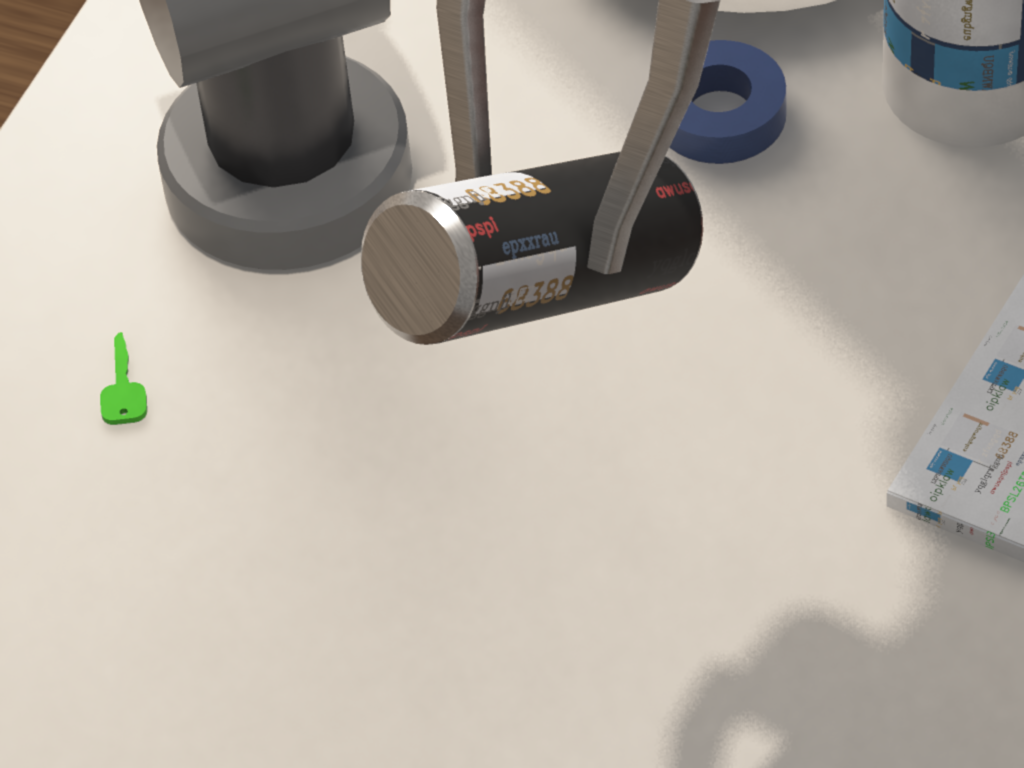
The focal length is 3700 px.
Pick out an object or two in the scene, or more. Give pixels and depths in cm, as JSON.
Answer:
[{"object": "key", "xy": [122, 391], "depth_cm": 173.3}]

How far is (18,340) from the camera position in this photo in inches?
69.37

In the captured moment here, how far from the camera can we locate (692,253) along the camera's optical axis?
1340mm

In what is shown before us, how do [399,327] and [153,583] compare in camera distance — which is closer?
[399,327]

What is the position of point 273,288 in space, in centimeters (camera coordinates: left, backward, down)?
(11.4, -177.3, -4.6)

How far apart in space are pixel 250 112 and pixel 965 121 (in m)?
0.35

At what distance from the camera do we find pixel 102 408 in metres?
1.73

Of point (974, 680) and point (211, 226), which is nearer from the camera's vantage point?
point (974, 680)

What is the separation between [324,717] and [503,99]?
1.227 ft

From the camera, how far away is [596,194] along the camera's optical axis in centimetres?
130.2

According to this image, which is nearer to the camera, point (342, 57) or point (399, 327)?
point (399, 327)

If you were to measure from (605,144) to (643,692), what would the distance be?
32.5cm

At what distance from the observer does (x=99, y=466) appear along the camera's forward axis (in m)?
1.71

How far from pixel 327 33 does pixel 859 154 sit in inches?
11.11

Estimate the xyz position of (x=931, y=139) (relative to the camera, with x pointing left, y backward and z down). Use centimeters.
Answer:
(-20.5, -180.7, -11.9)

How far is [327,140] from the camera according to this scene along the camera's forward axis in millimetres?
1757

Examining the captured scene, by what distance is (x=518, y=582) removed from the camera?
1654 millimetres

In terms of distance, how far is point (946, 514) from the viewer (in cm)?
165.0
